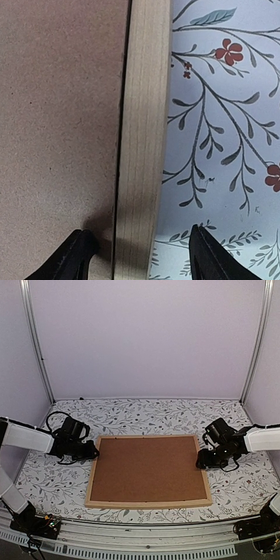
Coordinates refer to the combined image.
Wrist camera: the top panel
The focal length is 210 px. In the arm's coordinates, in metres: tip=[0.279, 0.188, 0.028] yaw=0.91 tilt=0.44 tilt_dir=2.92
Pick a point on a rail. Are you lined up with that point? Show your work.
Rail: at (144, 121)
Where the gripper would land: (139, 237)
Offset right in the image ≈ 0.004 m
Offset up in the image ≈ 0.057 m
Image right, in the arm's axes = (cos(yaw), sin(yaw)) = (cos(0.91), sin(0.91)) = (0.614, 0.790)
Image up, in the arm's axes = (-sin(yaw), cos(yaw)) = (-0.790, 0.614)
Move = offset right × image right + offset up × image up = 0.004 × (0.614, 0.790) + 0.057 × (-0.790, 0.614) = (-0.043, 0.038) m
Goal = tip + move = (0.279, 0.188) + (-0.043, 0.038) = (0.236, 0.226) m
Distance to move = √((-0.043)² + 0.038²) = 0.057 m
Lined up (within 0.02 m)? 0.057 ≥ 0.02, so no
